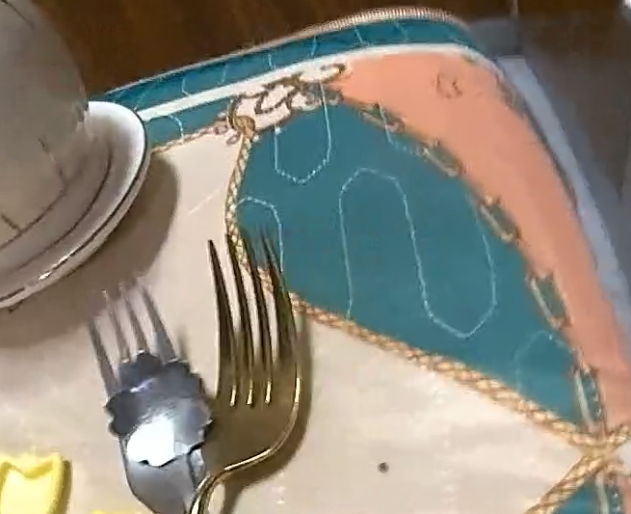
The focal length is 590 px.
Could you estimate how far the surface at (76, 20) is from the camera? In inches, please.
That's 39.0 inches.
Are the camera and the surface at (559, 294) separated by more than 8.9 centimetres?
Yes
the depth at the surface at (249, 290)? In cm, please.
Looks like 16.7 centimetres.
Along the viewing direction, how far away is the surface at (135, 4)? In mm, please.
Approximately 979 millimetres.
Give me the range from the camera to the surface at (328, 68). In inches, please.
I'd say 9.0 inches.
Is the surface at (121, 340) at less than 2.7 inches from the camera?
No
